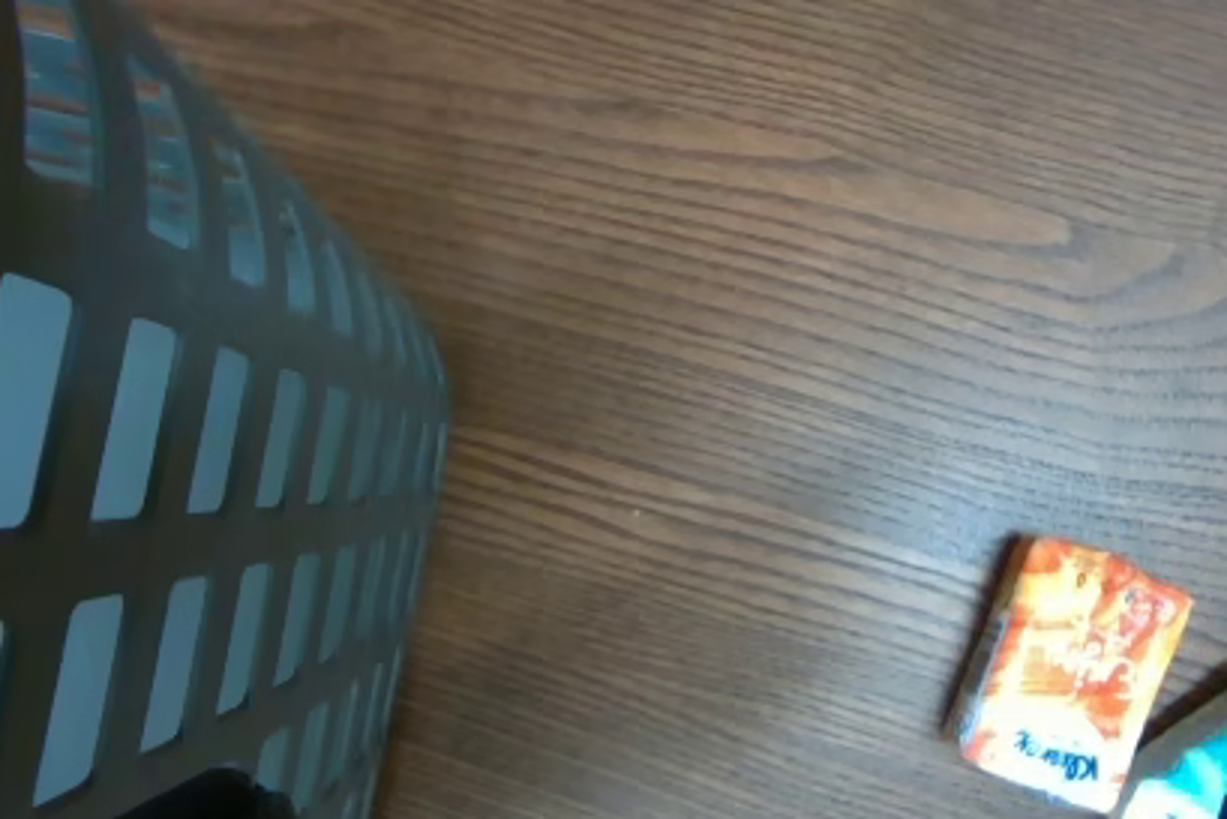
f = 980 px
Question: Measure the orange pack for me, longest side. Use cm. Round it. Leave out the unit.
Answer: 8

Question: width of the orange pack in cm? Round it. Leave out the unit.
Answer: 6

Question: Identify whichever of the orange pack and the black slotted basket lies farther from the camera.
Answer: orange pack

